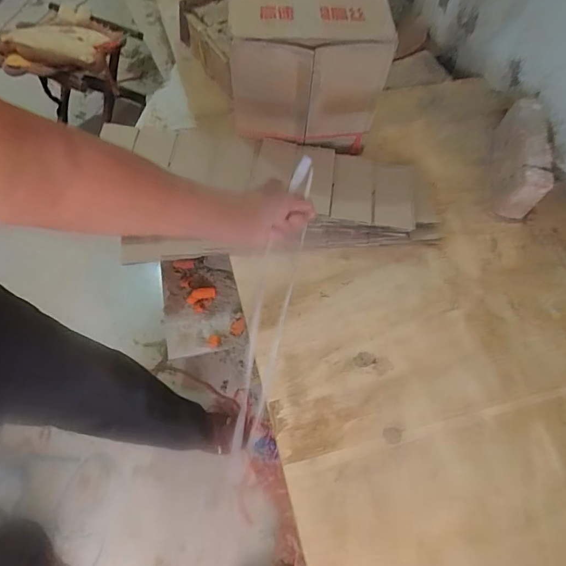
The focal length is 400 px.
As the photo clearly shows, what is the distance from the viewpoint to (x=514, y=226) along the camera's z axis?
2.714 feet

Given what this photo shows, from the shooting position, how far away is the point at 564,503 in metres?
0.592

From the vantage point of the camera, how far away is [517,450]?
2.060 feet

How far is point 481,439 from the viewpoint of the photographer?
63.8 centimetres

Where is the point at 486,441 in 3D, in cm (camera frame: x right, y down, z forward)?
(32.2, 25.0, 63.6)

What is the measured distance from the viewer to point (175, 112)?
1153 mm

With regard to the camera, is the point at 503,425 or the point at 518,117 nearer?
the point at 503,425

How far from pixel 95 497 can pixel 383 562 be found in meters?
0.693

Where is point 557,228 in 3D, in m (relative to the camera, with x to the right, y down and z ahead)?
(0.569, -0.114, 0.823)

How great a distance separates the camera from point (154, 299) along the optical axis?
43.21 inches

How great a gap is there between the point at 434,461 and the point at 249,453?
47.0cm

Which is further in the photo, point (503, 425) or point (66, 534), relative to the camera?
point (66, 534)

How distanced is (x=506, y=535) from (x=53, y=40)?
149.5 centimetres

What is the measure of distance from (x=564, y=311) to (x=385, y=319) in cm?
33.5

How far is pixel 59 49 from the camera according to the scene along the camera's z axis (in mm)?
1099

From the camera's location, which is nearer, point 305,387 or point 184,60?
point 305,387

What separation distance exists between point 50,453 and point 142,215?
870 mm

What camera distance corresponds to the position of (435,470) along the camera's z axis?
62.0 centimetres

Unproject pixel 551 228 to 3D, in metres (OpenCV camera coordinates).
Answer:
(0.558, -0.114, 0.825)

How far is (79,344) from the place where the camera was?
59.7 cm

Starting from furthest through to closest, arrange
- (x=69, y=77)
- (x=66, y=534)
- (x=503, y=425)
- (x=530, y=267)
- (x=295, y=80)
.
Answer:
1. (x=69, y=77)
2. (x=66, y=534)
3. (x=530, y=267)
4. (x=295, y=80)
5. (x=503, y=425)

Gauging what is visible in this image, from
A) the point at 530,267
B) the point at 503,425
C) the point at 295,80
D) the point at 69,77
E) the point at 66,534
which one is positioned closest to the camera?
the point at 503,425

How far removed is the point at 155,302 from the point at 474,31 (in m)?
1.096
